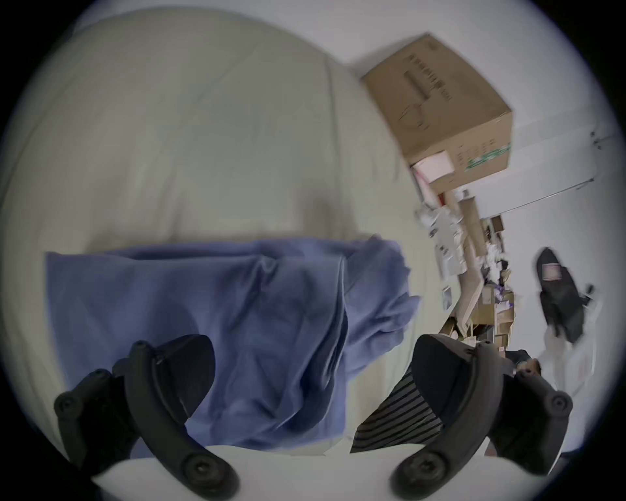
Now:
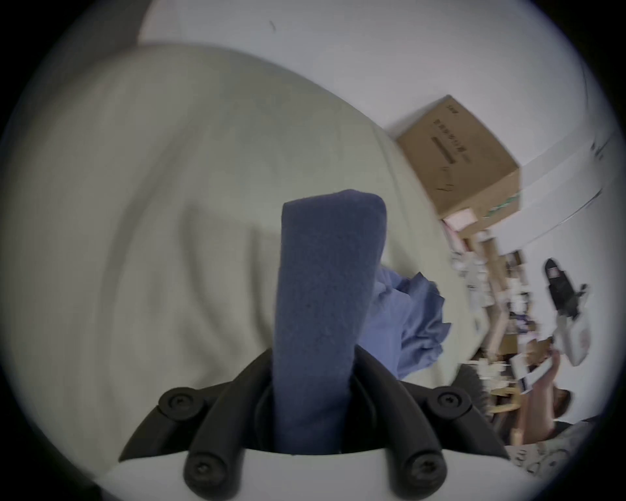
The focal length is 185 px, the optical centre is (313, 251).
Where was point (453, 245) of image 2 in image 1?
[424, 196]
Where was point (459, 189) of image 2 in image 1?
[433, 130]
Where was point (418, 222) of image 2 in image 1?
[351, 151]
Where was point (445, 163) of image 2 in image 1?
[417, 100]
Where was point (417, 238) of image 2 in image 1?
[338, 169]
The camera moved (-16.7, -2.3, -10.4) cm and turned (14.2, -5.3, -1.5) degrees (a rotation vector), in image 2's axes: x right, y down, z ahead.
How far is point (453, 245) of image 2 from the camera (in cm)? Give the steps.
Same point in image 1: (424, 196)
Lens distortion: too large to triangulate
Depth ≈ 65.5 cm
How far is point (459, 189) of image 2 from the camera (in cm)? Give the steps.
Same point in image 1: (433, 130)
Lens distortion: too large to triangulate
Depth ≈ 63.5 cm
